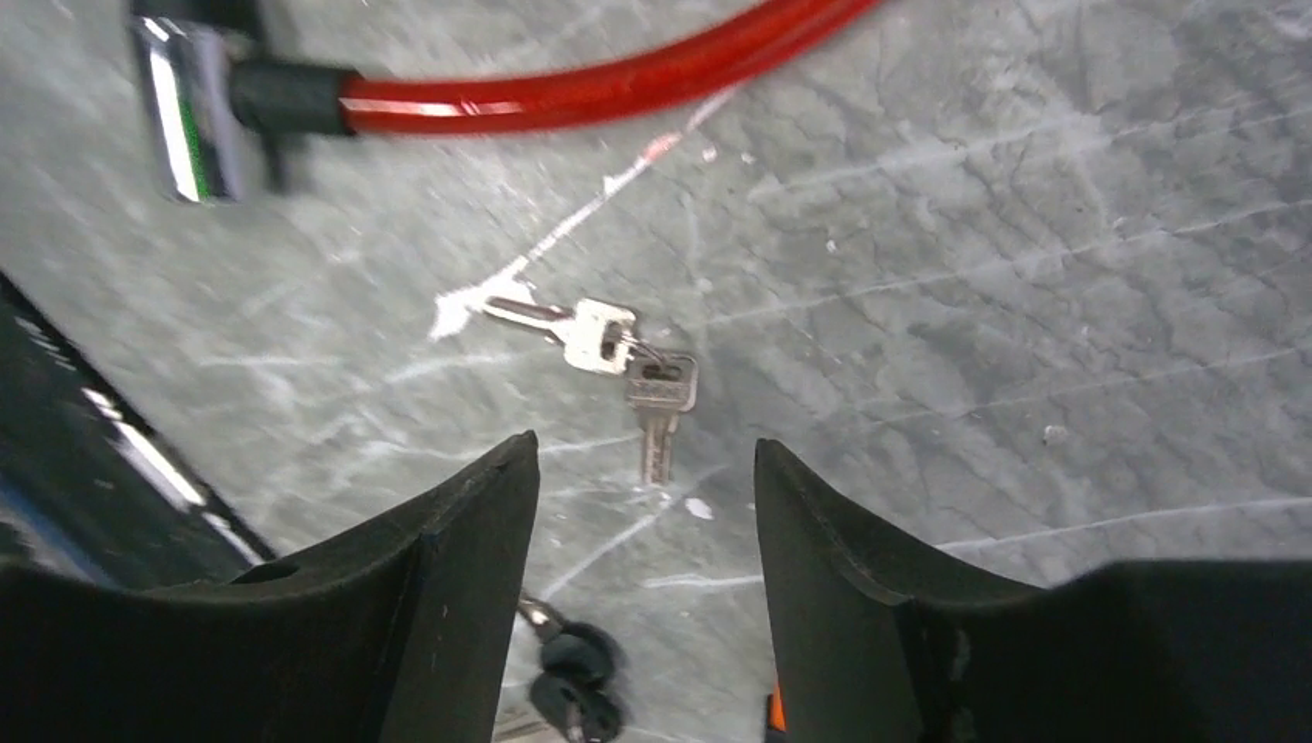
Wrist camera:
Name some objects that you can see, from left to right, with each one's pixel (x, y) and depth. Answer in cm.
1. black plastic part: [88, 483]; 22.7 cm
2. black plastic part: [269, 96]; 15.6 cm
3. black plastic part: [551, 695]; 21.0 cm
4. black plastic part: [582, 652]; 21.1 cm
5. silver key: [596, 336]; 18.0 cm
6. silver key: [661, 390]; 18.2 cm

